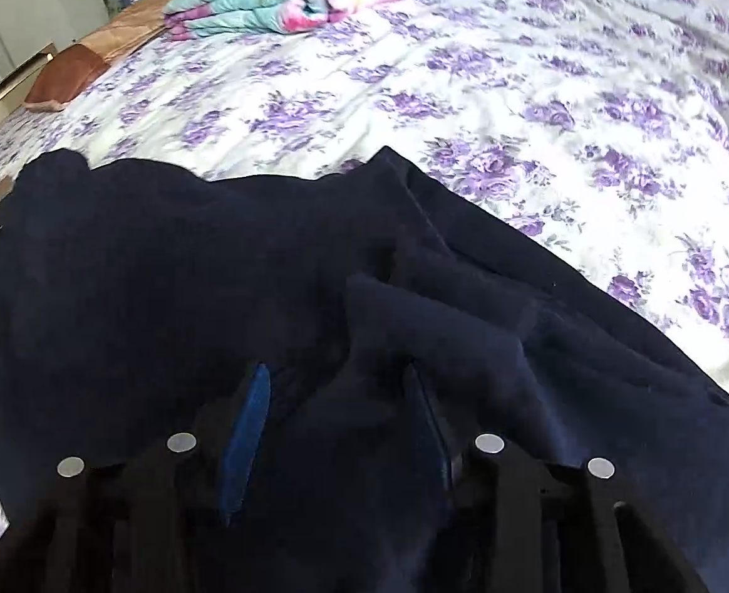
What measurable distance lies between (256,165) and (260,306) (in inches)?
5.26

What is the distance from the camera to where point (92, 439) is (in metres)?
0.126

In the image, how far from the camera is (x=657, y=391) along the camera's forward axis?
10.0cm

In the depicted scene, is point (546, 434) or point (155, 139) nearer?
point (546, 434)

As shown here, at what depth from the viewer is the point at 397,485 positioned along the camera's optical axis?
10.5 centimetres

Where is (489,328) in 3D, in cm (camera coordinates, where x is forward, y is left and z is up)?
(11.5, -3.9, -1.0)

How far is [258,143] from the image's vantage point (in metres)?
0.259

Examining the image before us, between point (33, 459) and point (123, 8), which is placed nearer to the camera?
point (33, 459)

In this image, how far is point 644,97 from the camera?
22.8 centimetres

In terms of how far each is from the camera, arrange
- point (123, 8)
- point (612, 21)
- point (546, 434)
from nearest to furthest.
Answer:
point (546, 434)
point (612, 21)
point (123, 8)

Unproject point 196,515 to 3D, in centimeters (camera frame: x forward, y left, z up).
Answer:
(6.1, 3.2, -4.4)

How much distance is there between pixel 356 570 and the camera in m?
0.092

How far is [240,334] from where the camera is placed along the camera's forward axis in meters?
0.148

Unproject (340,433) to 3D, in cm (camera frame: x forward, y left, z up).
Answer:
(11.7, 0.7, -4.3)

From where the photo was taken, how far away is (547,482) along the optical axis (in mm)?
71

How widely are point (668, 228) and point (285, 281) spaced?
19.7 cm

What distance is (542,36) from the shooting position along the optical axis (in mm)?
324

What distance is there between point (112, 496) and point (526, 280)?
14.5 cm

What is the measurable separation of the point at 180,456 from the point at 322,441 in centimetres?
5.4

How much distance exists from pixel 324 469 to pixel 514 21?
50.1cm

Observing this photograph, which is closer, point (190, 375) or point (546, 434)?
point (546, 434)

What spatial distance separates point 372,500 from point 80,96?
2.307 feet

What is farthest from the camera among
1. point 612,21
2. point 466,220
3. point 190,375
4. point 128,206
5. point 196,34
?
point 196,34
